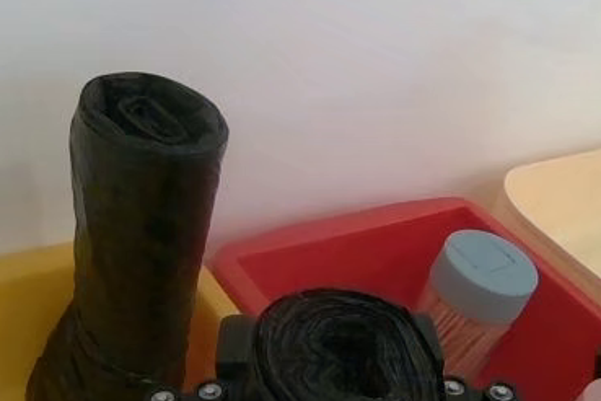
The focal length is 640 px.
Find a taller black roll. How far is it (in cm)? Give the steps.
Pixel: (137, 263)
Edges: (74, 259), (197, 281)
Apparent size = √((197 − 74)² + (281 − 259)²) = 125 px
Physical size ≈ 4.4 cm
Depth = focal length × physical size / apparent size = 640 × 4.4 / 125 = 22.5 cm
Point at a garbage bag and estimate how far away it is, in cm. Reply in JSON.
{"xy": [341, 352], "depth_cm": 15.4}
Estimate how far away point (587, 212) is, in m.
0.558
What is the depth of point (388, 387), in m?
0.147
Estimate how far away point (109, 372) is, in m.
0.243
